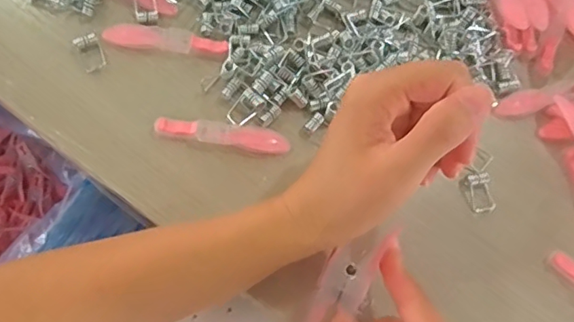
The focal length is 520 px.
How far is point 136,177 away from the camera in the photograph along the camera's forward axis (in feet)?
0.98

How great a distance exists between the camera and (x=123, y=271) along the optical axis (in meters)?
0.24

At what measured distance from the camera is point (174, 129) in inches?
11.91

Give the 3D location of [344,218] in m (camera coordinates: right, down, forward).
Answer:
(0.025, 0.026, 0.234)

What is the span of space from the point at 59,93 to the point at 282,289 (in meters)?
0.18

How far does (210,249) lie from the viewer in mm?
246

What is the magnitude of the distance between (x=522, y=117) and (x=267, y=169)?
0.540 feet

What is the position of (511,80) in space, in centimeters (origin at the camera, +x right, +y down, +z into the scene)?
(14.0, -5.1, 33.9)

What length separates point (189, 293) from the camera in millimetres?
250

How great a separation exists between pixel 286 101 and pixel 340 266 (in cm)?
10.9

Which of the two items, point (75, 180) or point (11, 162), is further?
point (11, 162)

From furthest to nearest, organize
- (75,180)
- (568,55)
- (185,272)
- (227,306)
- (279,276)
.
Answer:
(75,180)
(568,55)
(227,306)
(279,276)
(185,272)

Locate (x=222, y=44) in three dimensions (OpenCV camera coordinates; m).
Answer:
(-0.042, -0.073, 0.326)

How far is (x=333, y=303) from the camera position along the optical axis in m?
0.27

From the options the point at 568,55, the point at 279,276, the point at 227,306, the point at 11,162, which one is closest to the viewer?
the point at 279,276

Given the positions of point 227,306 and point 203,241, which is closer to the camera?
point 203,241

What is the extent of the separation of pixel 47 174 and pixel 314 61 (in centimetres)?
65.5

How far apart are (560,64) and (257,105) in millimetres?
208

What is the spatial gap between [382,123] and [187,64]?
14.5 centimetres

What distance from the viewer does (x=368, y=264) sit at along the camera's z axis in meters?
0.27

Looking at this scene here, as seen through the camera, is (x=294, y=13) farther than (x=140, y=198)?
Yes

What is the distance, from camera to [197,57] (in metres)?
0.33

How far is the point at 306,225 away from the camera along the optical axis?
9.66 inches
